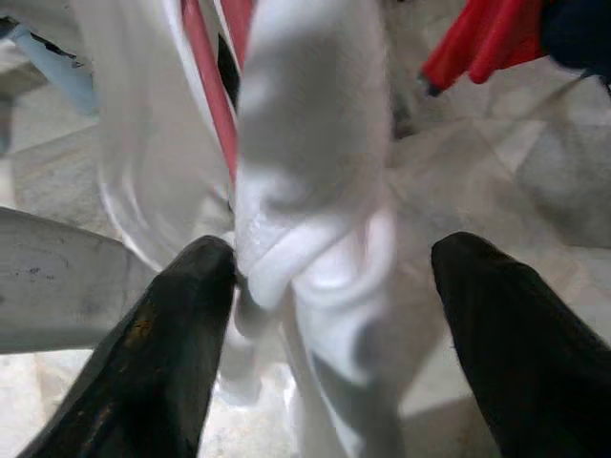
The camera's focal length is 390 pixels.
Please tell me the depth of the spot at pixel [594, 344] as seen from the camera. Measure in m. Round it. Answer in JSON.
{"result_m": 0.06}
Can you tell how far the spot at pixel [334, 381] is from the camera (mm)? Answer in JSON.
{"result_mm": 90}
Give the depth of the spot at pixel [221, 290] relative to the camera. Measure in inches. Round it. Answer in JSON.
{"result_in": 3}
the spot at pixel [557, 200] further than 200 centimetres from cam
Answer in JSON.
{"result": false}
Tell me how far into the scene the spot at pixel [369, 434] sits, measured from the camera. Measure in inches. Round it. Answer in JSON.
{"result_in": 4}
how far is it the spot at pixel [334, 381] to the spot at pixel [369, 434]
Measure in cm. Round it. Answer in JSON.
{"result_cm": 2}
